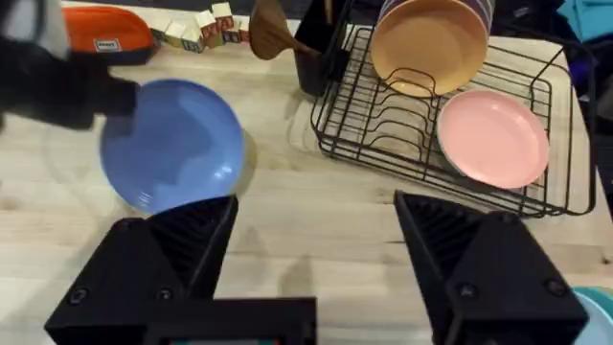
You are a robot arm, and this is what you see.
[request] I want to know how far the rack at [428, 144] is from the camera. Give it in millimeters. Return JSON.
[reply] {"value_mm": 594}
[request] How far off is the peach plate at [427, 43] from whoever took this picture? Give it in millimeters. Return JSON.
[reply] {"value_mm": 564}
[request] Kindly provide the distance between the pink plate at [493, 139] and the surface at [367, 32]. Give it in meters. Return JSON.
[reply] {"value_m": 0.307}
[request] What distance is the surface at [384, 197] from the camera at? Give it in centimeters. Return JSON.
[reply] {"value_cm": 55.3}
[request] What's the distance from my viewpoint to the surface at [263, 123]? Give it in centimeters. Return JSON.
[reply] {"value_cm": 59.1}
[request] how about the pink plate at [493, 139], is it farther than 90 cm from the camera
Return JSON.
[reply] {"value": false}
